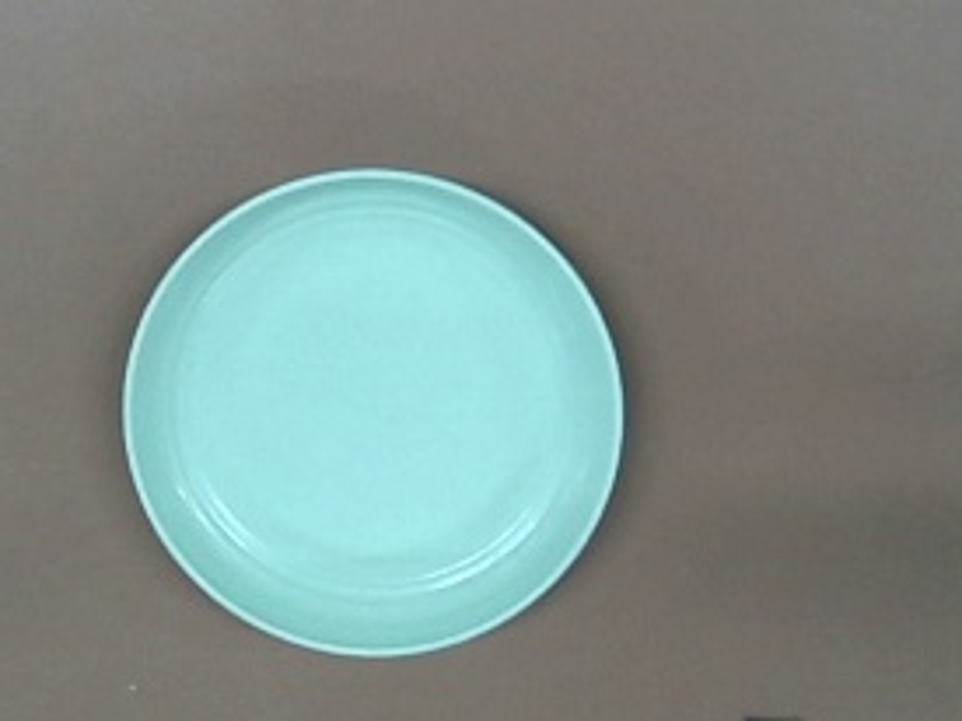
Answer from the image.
From the lens, the green plate is about 556 mm away.
Edge to edge, the green plate spans 198 mm.
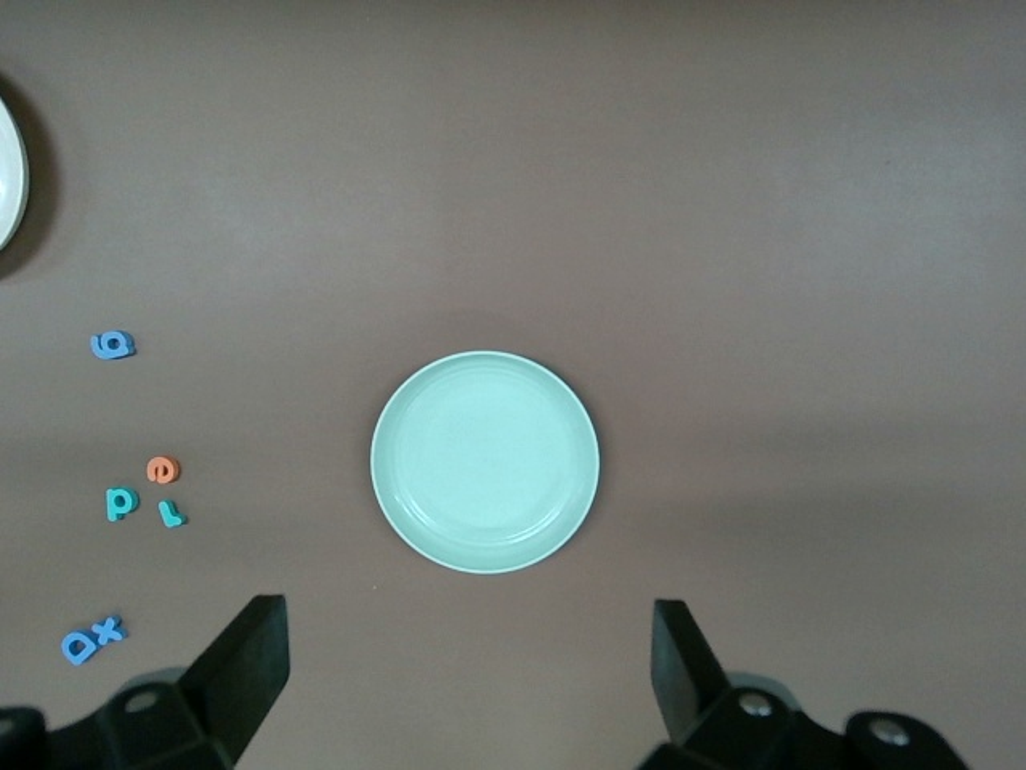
From the lens, the green plate is about 557 mm away.
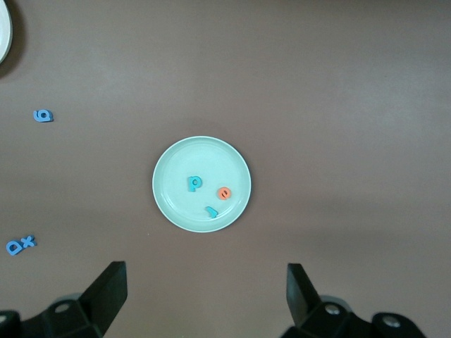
From the lens, the blue plate seen at (194,203) is about 576 mm away.
